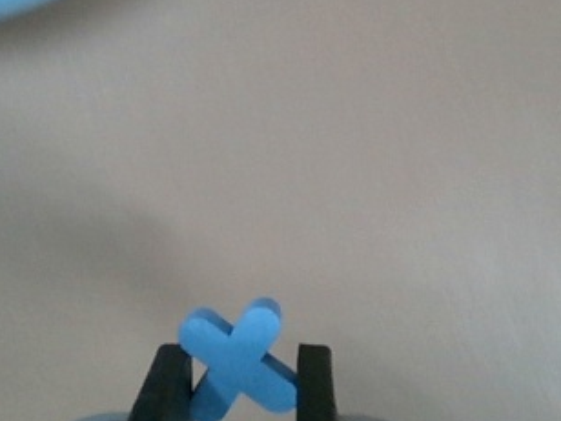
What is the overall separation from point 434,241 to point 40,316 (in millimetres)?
132

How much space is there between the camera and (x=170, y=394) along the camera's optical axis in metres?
0.142

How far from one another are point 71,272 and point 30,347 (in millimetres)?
28

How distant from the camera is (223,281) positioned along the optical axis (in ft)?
0.776

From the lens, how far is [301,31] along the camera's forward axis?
233mm

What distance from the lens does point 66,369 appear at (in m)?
0.235

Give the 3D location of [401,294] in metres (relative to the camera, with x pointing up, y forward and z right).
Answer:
(-0.028, 0.241, 0.041)

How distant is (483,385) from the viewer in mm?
244

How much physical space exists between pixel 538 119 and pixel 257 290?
112 millimetres

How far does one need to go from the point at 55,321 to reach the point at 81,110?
0.069m

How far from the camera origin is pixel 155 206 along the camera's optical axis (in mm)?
234

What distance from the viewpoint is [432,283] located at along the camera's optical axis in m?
0.241

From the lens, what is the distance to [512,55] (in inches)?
9.37

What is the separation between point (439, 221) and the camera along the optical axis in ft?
0.787

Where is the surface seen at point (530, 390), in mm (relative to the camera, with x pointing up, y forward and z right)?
(-61, 245, 85)

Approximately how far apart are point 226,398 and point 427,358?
10.7 cm

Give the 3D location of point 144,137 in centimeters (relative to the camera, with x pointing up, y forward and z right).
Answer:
(2.4, 23.2, -4.5)

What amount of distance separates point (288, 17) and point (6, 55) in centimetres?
9.4
